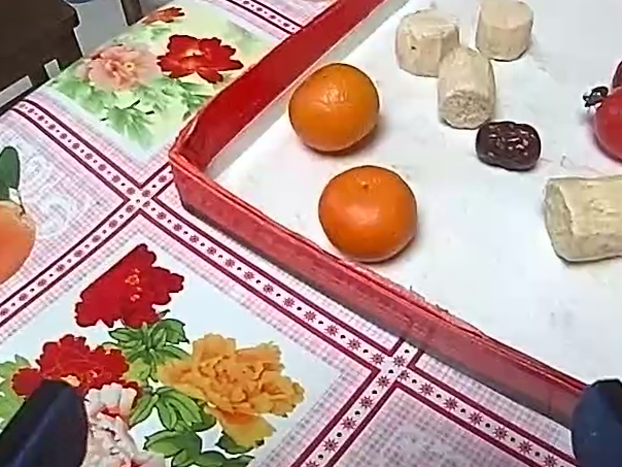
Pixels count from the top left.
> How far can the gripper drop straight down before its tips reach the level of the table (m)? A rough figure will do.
0.06
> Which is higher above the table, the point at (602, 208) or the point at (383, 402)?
point at (602, 208)
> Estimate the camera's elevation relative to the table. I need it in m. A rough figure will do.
0.18
